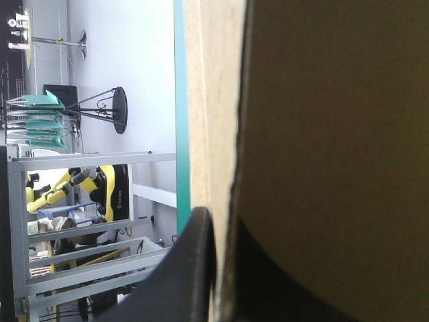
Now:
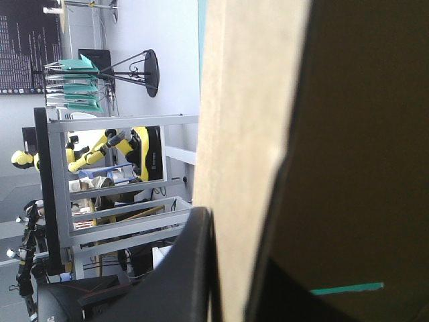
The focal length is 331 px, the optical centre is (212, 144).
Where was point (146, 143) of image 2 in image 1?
[112, 181]
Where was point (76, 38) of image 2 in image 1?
[41, 74]
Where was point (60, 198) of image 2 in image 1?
[17, 242]
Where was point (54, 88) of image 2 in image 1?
[15, 124]
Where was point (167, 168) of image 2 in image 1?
[134, 206]
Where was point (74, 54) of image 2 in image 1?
[39, 90]
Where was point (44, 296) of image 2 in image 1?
out of view
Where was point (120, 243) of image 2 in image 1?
[81, 290]
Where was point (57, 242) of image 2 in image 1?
[11, 292]
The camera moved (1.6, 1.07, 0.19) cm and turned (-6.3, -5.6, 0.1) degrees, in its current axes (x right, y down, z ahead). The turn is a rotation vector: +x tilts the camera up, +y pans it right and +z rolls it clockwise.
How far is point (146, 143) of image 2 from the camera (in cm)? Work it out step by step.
Same point in image 1: (112, 181)
Lens distortion: small
With the camera's turn undone = (112, 181) rotated by (6.3, 5.6, -0.1) degrees = (147, 144)
Shift in x = 147 − 146 = 1 px, too small to triangulate
Estimated depth ≈ 356.5 cm
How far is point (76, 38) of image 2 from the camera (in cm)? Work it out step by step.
Same point in image 1: (41, 74)
Lens distortion: small
With the camera's turn undone = (41, 74) rotated by (6.3, 5.6, -0.1) degrees = (76, 39)
Shift in y = 39 − 38 = 1 px, too small to triangulate
Estimated depth ≈ 518.5 cm
